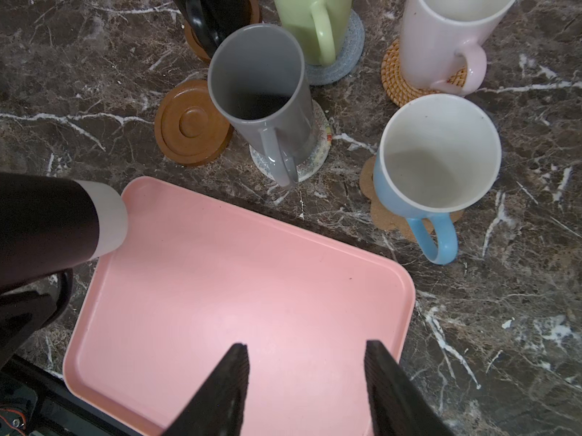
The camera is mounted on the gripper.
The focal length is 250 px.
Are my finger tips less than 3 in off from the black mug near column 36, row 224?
nope
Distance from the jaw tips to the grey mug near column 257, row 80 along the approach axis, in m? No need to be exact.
0.22 m
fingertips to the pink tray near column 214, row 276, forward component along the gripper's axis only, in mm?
177 mm
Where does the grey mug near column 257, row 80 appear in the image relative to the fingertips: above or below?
above
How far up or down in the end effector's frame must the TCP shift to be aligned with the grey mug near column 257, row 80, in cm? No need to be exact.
up: 9 cm
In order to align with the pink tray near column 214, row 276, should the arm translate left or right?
left
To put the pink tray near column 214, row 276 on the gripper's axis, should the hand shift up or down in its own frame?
down
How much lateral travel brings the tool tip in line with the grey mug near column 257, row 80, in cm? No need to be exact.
left: 5 cm
